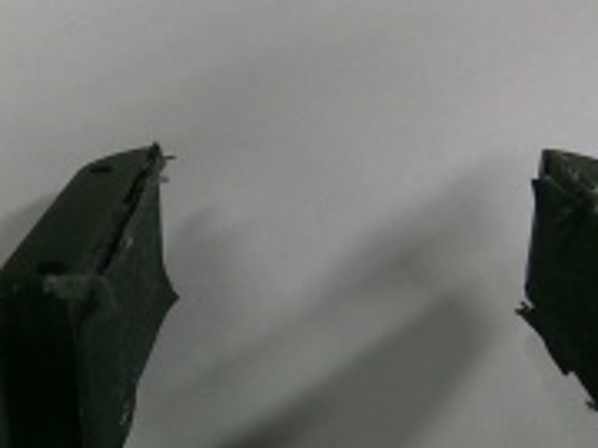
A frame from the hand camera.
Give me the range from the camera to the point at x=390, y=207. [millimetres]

around 124mm

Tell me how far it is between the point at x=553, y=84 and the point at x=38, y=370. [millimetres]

around 110mm

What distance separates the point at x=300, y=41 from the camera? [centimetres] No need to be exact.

around 13cm

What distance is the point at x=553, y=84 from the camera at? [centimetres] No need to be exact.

around 14cm

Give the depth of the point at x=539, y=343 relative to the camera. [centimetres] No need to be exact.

around 12cm

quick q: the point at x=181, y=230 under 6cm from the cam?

no

